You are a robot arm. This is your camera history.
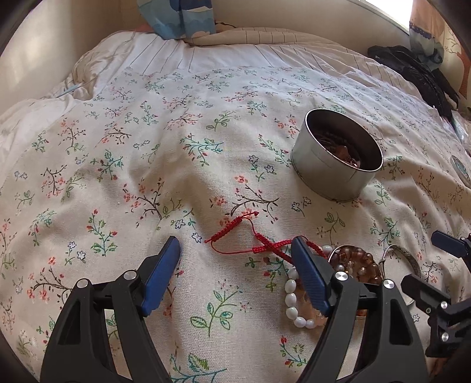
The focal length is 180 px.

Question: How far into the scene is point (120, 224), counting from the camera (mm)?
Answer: 155

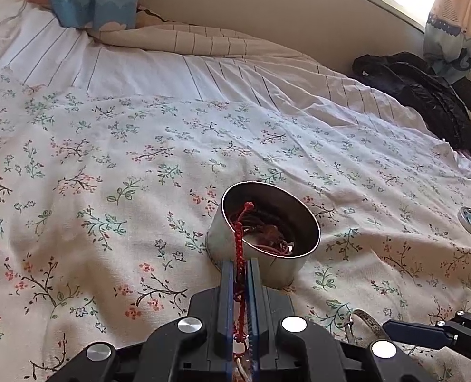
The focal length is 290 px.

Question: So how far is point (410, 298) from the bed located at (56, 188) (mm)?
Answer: 393

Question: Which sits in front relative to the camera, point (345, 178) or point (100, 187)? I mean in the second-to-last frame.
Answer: point (345, 178)

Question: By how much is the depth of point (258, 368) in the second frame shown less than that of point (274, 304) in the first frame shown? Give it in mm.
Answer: 39

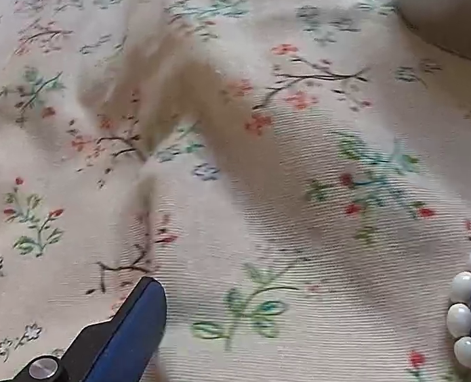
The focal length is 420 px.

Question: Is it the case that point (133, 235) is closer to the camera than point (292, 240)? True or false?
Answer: false

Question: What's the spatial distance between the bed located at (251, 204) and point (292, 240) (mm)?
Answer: 21

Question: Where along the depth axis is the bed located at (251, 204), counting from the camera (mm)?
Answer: 149

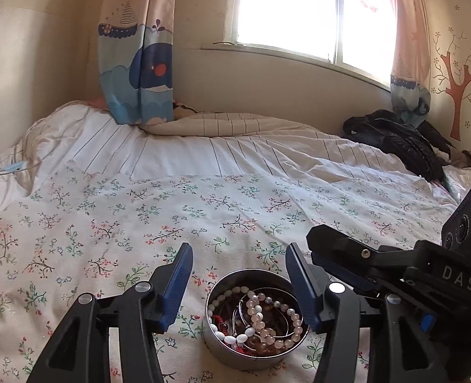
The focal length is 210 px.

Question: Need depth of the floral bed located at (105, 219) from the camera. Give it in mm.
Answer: 310

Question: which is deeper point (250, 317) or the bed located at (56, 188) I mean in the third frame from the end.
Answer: bed located at (56, 188)

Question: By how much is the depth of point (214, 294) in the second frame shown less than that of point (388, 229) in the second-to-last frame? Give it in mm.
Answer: 26

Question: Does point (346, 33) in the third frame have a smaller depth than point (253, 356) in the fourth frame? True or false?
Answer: false

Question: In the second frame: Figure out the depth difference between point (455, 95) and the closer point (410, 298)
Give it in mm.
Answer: 625

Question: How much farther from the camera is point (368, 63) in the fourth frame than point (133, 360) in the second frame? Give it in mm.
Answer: 897

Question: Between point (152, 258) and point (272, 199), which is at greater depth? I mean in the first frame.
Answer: point (272, 199)

